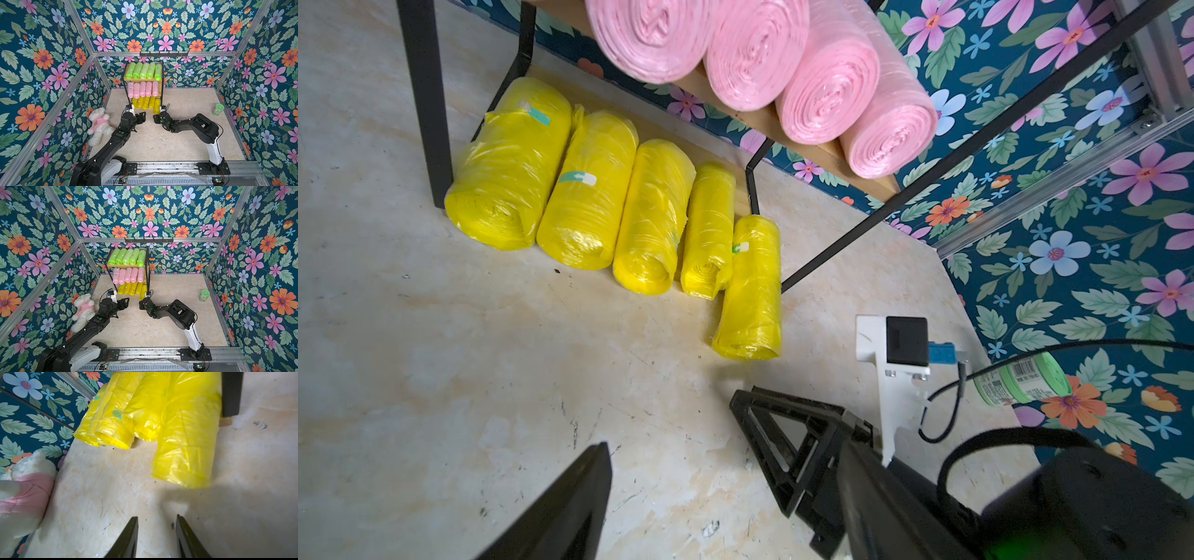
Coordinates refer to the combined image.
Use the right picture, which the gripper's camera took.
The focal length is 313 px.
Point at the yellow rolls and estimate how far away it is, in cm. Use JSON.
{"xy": [589, 189], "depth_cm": 23.6}
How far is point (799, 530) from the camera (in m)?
0.26
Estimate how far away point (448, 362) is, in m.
0.19
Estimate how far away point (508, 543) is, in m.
0.06
